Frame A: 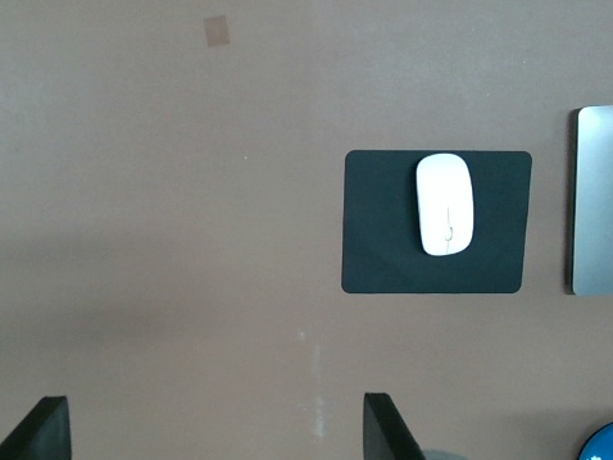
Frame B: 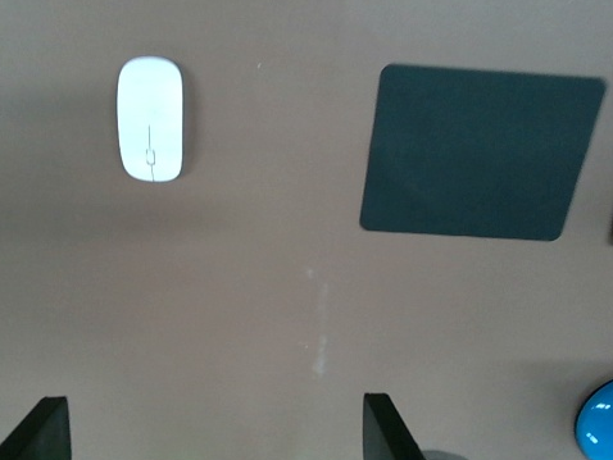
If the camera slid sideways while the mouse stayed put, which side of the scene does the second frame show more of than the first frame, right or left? Right
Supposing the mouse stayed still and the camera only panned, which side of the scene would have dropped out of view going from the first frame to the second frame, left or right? Left
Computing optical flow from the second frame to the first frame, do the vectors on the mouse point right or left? Right
